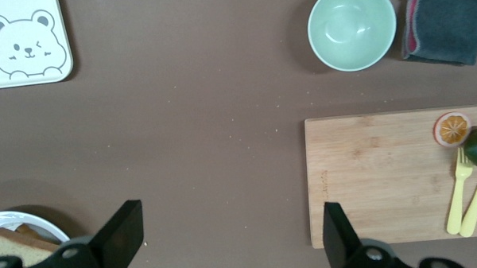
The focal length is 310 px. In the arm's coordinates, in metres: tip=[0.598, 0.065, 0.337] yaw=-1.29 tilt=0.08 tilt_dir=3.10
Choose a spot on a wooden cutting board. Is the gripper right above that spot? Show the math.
Wooden cutting board: pixel (380, 164)
Going straight down, the gripper lands at: (252, 94)
Gap right in the picture ~ 0.208 m
Gap up in the picture ~ -0.115 m
Picture right, in the arm's axes = (cos(yaw), sin(yaw)) = (cos(-1.29), sin(-1.29)) = (0.277, -0.961)
Picture up, in the arm's axes = (-sin(yaw), cos(yaw)) = (0.961, 0.277)
Move = gap right * picture right + gap up * picture up = 0.208 * (0.277, -0.961) + (-0.115) * (0.961, 0.277) = (-0.053, -0.232) m
New position = tip + move = (0.598, 0.065) + (-0.053, -0.232) = (0.545, -0.167) m
Distance to move = sqrt((-0.053)**2 + (-0.232)**2) = 0.238 m
Lined up (within 0.02 m)? 0.238 >= 0.02, so no
